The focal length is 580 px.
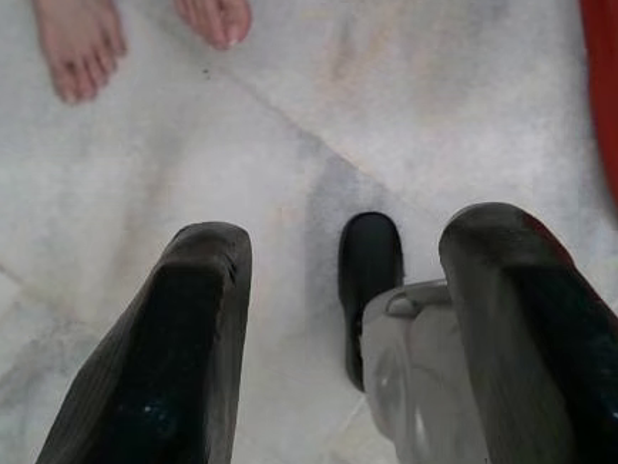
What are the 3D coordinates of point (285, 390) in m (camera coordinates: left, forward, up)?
(0.027, 0.644, -0.174)

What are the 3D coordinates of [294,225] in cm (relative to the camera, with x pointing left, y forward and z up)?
(1.7, 64.0, 0.8)

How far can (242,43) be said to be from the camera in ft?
2.073

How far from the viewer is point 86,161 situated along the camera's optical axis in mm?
636

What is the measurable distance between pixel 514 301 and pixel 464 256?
2.0 centimetres

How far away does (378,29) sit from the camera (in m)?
0.634

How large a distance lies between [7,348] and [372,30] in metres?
0.537

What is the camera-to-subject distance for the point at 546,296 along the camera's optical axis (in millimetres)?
70

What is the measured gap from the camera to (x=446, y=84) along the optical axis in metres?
0.637

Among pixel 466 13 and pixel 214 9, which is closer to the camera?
pixel 214 9

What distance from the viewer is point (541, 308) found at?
0.069 metres

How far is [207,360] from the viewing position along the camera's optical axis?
6.2 cm

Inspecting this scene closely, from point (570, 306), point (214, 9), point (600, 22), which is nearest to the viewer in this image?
point (570, 306)

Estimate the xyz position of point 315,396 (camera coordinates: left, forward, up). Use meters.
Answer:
(-0.006, 0.645, -0.180)

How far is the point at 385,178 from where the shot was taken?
639mm

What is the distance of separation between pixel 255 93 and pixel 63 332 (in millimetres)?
340

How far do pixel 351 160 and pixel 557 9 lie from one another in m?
0.289

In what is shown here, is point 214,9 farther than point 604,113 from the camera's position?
No

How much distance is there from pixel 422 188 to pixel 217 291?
0.587 metres

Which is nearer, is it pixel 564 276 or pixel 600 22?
pixel 564 276

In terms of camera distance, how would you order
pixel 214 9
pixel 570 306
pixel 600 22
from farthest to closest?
pixel 600 22 > pixel 214 9 > pixel 570 306

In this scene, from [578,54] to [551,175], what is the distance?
140 mm

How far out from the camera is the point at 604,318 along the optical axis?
0.217 ft
